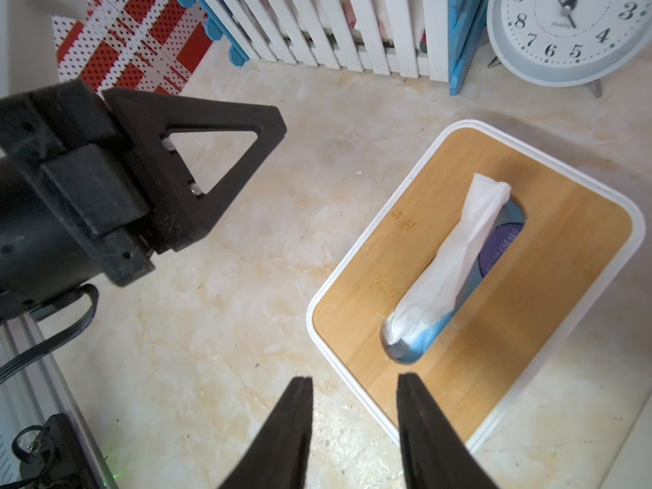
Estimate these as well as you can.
Relative to the camera, the tissue box at (550, 262) sits at a depth of 5.7 inches.
Relative to the camera, the point at (115, 425) sits at a depth of 12.8 inches.
Relative to the camera, the point at (636, 322) sits at a depth of 6.5 inches.
